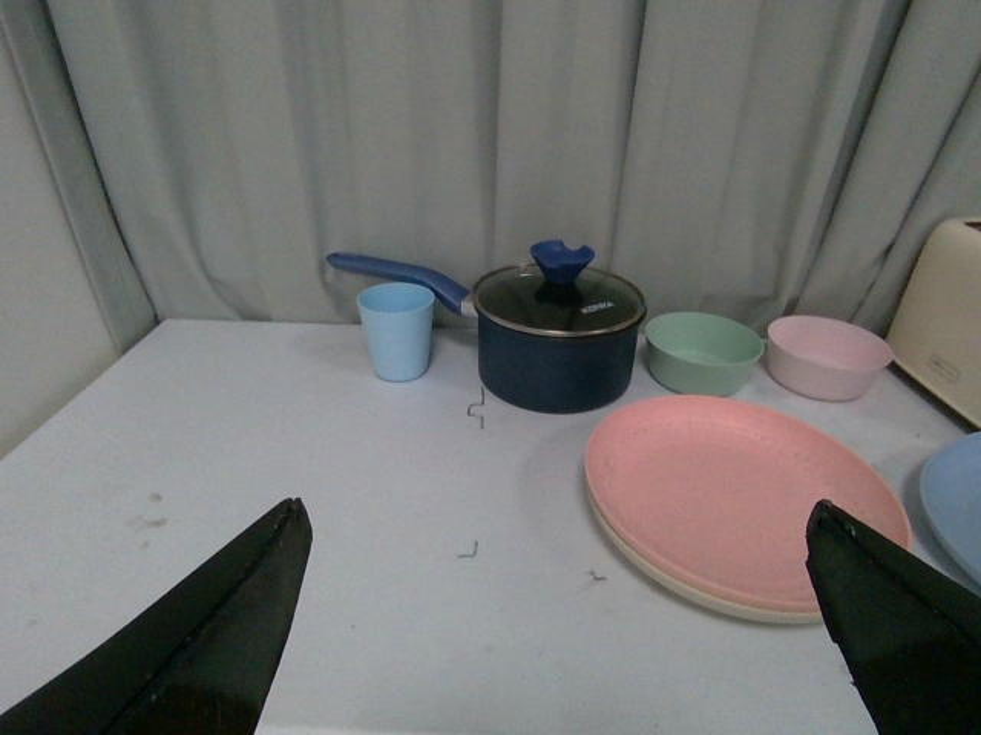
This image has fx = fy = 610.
Looking from the blue plate at <952, 473> in the image, is the toaster up or down?
Options: up | down
=> up
To land on the pale blue cup, should the pink plate at <707, 486> move up or down on screen?
Options: up | down
=> up
With fingers that open to 5 cm, is the pale blue cup too wide for the gripper to close around it?
Options: Yes | No
=> Yes
